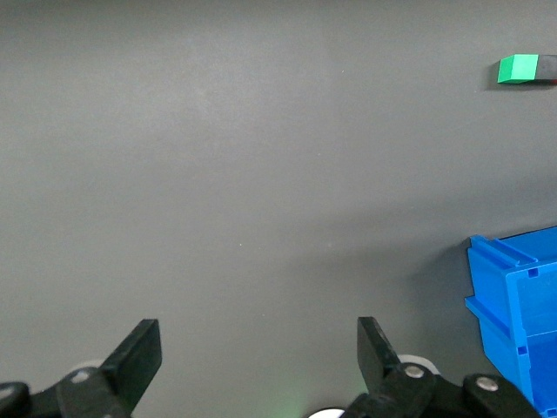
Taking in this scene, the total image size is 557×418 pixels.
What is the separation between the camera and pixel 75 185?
595 millimetres

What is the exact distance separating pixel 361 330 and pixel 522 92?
0.581 meters

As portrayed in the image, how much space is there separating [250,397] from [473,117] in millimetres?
663

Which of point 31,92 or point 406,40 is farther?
point 31,92

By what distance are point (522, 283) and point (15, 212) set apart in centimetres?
92.9

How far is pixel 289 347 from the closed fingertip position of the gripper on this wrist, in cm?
52.7

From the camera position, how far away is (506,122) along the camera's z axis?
547 mm

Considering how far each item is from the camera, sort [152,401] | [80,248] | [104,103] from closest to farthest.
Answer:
[104,103] < [80,248] < [152,401]

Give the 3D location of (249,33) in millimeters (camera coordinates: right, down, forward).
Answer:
(-50, -283, 530)

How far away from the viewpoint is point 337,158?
569 mm

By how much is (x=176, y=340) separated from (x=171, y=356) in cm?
3.9

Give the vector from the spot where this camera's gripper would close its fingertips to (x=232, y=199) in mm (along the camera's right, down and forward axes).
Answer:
(-74, -85, 427)

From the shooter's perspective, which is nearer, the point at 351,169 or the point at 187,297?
the point at 351,169

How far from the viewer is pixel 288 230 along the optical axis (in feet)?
1.969

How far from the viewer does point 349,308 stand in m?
0.629

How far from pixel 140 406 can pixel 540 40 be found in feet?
3.208

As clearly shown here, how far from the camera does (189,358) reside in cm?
66.5

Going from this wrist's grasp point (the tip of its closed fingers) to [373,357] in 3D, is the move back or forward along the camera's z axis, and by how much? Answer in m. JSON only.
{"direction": "back", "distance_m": 0.041}

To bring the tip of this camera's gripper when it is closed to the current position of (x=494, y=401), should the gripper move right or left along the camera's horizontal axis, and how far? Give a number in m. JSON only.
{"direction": "right", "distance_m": 0.068}

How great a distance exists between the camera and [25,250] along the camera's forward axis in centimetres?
62.5

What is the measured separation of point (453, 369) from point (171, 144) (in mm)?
676

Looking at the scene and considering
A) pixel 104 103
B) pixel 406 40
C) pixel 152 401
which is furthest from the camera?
pixel 152 401

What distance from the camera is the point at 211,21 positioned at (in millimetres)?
528

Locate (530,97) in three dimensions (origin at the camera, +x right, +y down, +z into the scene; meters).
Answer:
(0.401, -0.184, 0.537)

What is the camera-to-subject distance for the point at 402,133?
1.826 feet

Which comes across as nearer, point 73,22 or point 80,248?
point 73,22

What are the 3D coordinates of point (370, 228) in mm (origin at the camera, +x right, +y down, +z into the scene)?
(157, 28, 594)
